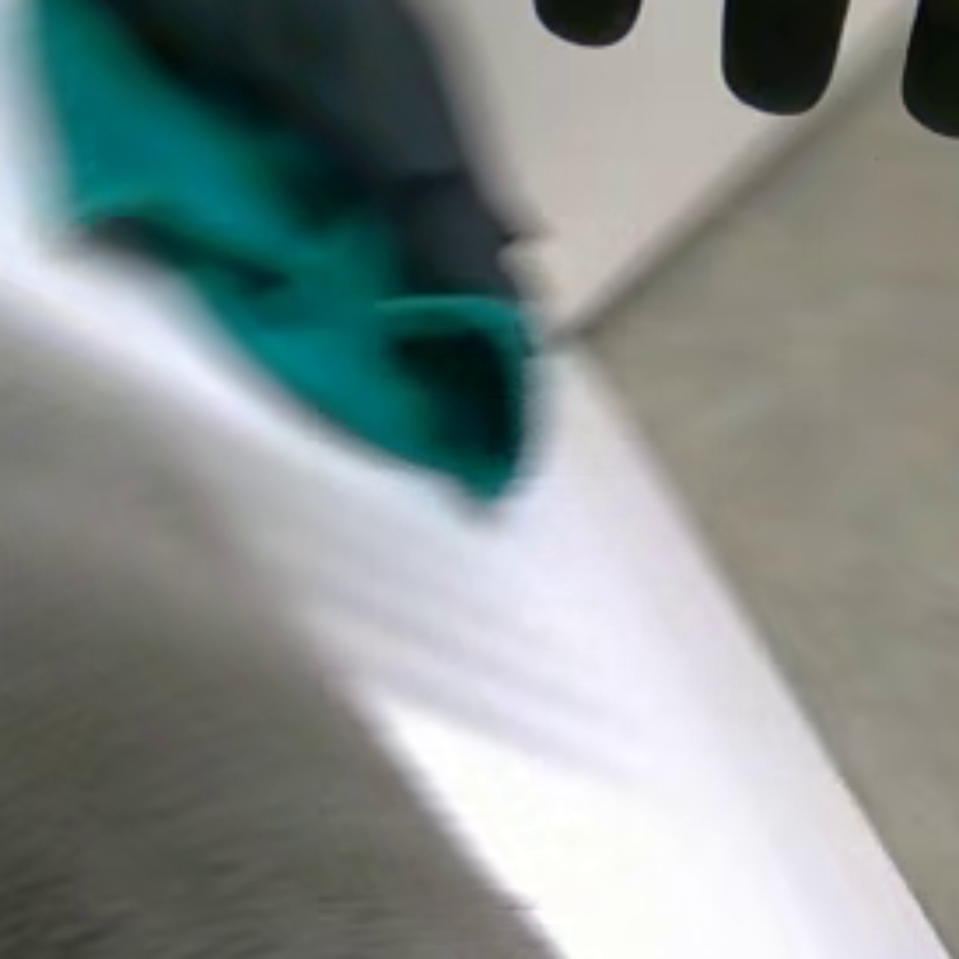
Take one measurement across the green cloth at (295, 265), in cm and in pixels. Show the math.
True size ≈ 21.3 cm
Endpoints: (44, 69), (524, 444)
Size in the image = √((524 - 44)² + (444 - 69)²) = 609 px
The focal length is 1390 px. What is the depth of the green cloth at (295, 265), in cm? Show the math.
Depth = focal length · true size / size in the image = 1390 · 21.3 / 609 = 48.6 cm
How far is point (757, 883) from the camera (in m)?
0.526
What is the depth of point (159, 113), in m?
0.500
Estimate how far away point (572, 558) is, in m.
0.620
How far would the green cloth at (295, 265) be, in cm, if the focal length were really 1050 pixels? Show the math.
Depth = focal length · true size / size in the image = 1050 · 21.3 / 609 = 36.7 cm
